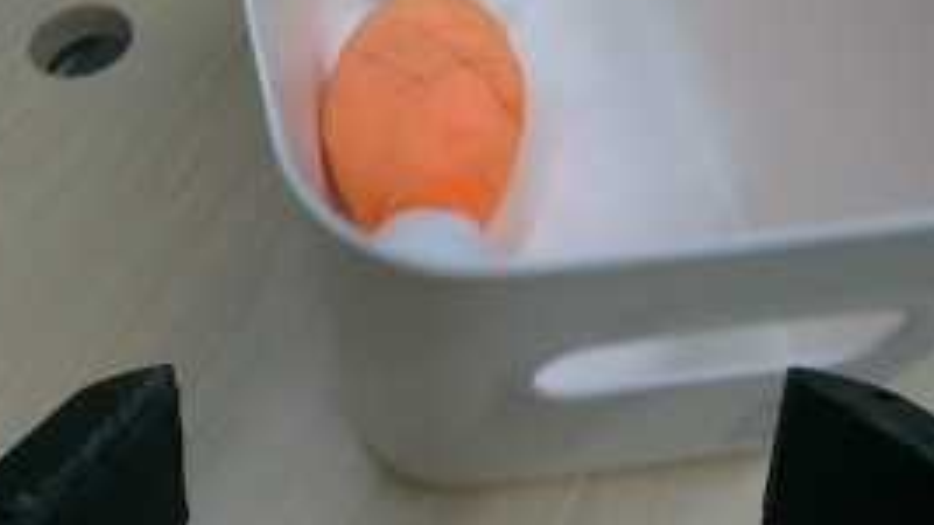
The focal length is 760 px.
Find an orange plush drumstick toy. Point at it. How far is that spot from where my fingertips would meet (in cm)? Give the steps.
Where the fingertips would meet: pixel (474, 411), depth ≈ 11.4 cm
Orange plush drumstick toy: pixel (421, 103), depth ≈ 26.2 cm
Forward = object depth − fingertip depth = 26.2 − 11.4 = 14.8 cm
Right of the fingertips ≈ -0.6 cm
Down from the fingertips ≈ -9.6 cm
Total distance = √(forward² + right² + down²) = √(14.8² + (-0.6)² + (-9.6)²) = 17.7 cm
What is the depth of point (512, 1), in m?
0.350
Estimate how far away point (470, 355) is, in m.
0.156
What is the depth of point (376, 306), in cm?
14.7
